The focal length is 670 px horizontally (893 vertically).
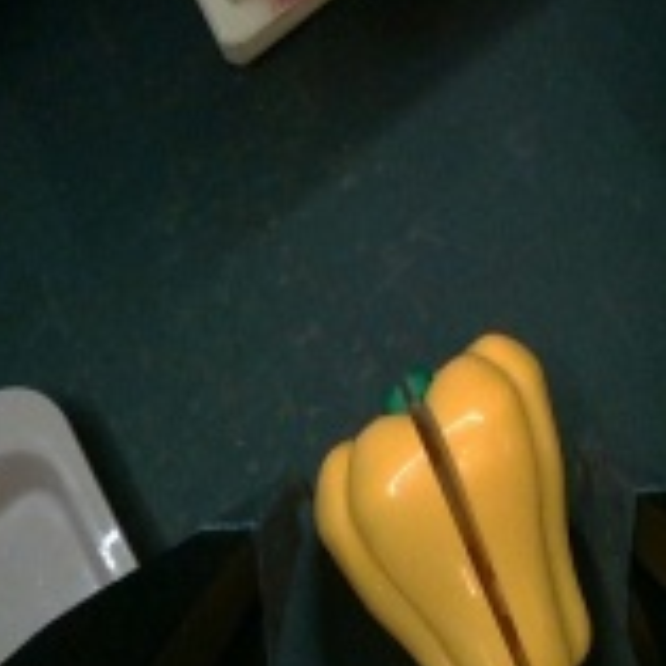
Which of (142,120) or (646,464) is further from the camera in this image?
(142,120)

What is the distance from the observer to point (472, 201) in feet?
0.56

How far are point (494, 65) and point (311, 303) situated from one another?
68mm

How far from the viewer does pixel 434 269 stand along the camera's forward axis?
0.17m

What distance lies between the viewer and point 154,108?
0.19 m

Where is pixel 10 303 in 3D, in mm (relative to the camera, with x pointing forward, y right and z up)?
(188, -85, 6)

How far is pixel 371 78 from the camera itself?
0.18 m

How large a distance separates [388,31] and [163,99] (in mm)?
63

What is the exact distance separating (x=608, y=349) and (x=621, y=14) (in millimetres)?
70

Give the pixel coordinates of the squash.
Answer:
(464, 536)

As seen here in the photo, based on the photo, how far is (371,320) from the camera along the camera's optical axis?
16.8 cm

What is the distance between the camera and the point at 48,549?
169mm

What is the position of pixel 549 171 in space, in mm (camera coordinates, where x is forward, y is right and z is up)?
(167, 55, 31)

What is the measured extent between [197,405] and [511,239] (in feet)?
0.28

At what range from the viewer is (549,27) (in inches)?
6.93

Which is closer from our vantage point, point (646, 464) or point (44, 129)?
point (646, 464)

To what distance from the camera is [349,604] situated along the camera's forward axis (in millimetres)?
154
